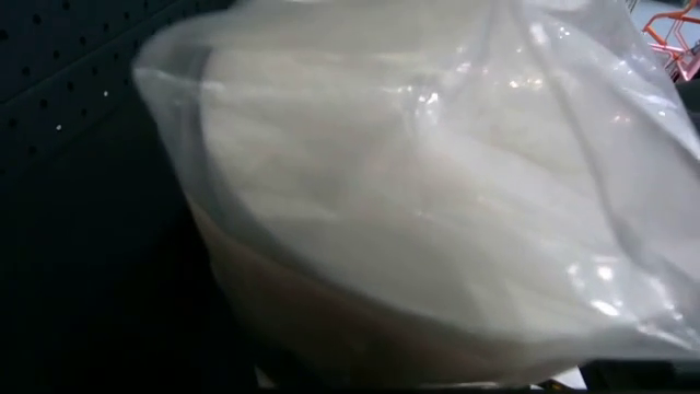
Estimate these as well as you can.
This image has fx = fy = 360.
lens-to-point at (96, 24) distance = 0.29 metres
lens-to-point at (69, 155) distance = 0.27 metres
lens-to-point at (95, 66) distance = 0.30 metres
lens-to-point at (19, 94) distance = 0.25 metres
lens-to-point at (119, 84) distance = 0.32 metres
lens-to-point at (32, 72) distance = 0.26 metres
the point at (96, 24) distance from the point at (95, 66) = 0.03 metres
